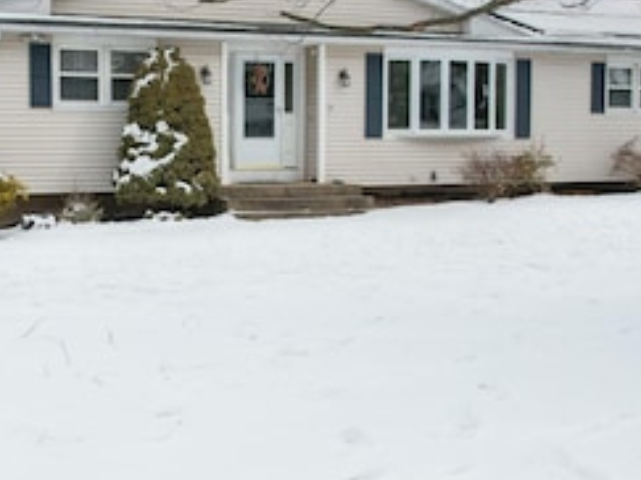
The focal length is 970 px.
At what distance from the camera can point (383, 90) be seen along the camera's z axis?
683 inches

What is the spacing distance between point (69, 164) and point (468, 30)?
7696 mm

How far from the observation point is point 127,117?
15.0m

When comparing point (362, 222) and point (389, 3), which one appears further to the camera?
point (389, 3)

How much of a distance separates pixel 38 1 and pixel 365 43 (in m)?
5.66

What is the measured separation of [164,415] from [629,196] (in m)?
14.8

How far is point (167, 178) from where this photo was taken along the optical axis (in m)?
14.4

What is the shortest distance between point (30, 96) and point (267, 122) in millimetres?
4140

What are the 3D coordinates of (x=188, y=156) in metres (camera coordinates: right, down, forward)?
(-1.98, -1.25, 14.52)

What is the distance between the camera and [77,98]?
49.1ft

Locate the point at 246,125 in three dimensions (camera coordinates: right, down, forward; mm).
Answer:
(-1253, -1929, 16375)

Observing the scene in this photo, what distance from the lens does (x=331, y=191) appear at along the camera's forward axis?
1614 cm

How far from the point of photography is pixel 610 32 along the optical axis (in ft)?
64.8

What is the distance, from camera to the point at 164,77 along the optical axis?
48.1 ft

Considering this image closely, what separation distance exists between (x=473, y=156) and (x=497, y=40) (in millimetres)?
2063

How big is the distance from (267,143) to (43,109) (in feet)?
12.9

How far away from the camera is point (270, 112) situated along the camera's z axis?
16.6 metres

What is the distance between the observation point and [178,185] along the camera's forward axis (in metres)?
14.4

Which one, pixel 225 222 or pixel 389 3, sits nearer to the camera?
pixel 225 222

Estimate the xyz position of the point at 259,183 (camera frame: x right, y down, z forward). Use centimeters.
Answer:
(-103, -95, 1636)
